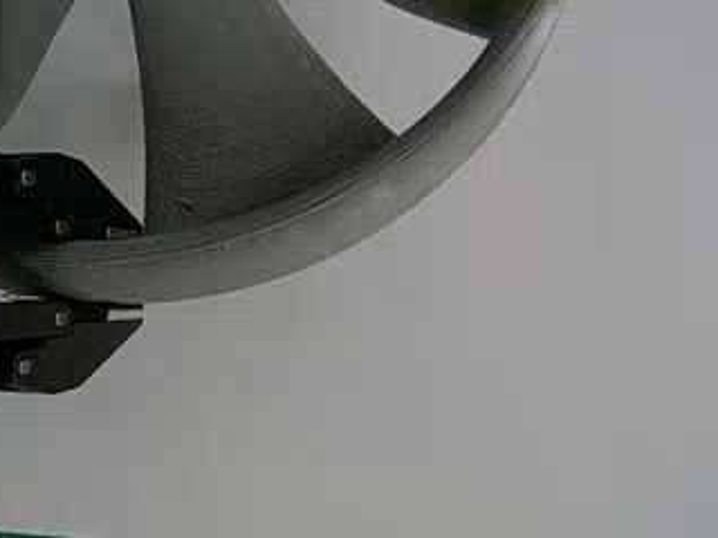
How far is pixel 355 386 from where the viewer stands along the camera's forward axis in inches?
11.83

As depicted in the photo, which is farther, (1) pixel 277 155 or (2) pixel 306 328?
(2) pixel 306 328

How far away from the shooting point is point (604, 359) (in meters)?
0.31

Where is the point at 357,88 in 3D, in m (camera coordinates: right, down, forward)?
(-0.001, -0.119, 0.319)

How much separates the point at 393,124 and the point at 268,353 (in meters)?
0.17

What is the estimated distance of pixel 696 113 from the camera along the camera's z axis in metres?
0.32

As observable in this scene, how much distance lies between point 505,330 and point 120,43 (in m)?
0.32

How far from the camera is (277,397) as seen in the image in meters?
0.30

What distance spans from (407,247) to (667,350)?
0.17m

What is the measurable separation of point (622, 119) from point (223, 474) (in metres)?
0.34

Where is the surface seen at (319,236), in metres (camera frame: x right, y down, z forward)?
(-0.010, -0.008, 0.119)

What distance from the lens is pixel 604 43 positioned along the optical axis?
325 mm

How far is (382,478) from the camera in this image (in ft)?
0.97

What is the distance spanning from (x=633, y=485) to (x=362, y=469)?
0.17 m

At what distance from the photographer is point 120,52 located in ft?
1.05

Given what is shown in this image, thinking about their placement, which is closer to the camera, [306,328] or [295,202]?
[295,202]

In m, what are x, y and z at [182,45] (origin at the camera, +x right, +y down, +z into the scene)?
(-0.053, -0.067, 0.142)

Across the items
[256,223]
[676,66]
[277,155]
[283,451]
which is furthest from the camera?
[676,66]

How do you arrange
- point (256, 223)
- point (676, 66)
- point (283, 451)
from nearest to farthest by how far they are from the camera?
point (256, 223) → point (283, 451) → point (676, 66)

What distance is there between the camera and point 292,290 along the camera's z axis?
1.002ft

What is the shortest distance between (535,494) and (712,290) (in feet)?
0.56

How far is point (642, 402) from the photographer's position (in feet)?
1.00
